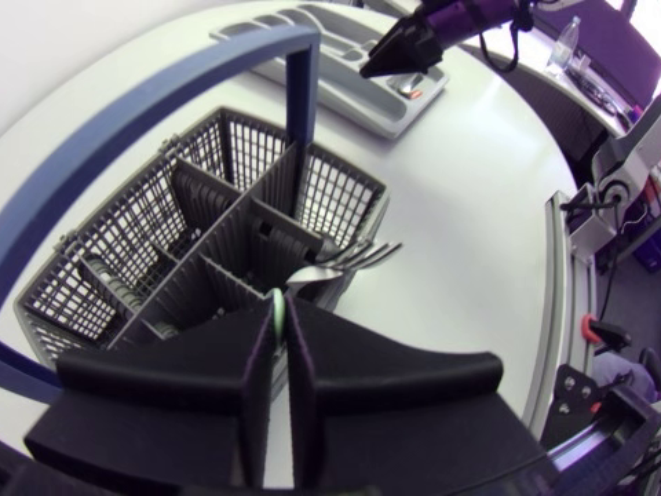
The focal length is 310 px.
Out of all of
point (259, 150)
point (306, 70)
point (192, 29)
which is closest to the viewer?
point (306, 70)

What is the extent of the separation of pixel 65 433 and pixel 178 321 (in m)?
0.170

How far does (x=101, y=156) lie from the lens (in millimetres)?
66

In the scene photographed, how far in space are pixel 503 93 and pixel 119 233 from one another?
78.8 cm

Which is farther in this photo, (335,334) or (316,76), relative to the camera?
(316,76)

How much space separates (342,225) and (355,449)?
231 mm

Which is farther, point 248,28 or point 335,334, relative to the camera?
point 248,28

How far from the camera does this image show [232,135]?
24.0cm

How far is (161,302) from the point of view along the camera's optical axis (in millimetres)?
151

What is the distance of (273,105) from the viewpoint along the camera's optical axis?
0.406m

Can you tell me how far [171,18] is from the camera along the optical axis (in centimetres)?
55.3

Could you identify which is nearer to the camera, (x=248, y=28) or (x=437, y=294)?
(x=437, y=294)

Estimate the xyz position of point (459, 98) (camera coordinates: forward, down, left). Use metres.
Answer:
(0.522, -0.280, -0.261)

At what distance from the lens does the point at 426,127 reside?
1.460 feet

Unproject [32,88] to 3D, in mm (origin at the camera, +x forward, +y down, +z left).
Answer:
(320, -293, 544)

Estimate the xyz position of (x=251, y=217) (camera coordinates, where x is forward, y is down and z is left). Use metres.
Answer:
(0.200, -0.020, 0.052)

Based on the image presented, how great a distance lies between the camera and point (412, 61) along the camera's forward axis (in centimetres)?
26.8

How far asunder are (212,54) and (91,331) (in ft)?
0.768

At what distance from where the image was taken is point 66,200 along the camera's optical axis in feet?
0.200

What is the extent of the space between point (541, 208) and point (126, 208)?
538 millimetres

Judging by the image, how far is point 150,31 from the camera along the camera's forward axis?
0.498 metres

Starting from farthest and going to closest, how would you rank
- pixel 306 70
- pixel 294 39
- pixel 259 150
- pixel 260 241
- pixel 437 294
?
pixel 437 294 > pixel 259 150 > pixel 260 241 > pixel 306 70 > pixel 294 39

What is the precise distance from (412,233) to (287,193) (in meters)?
0.161
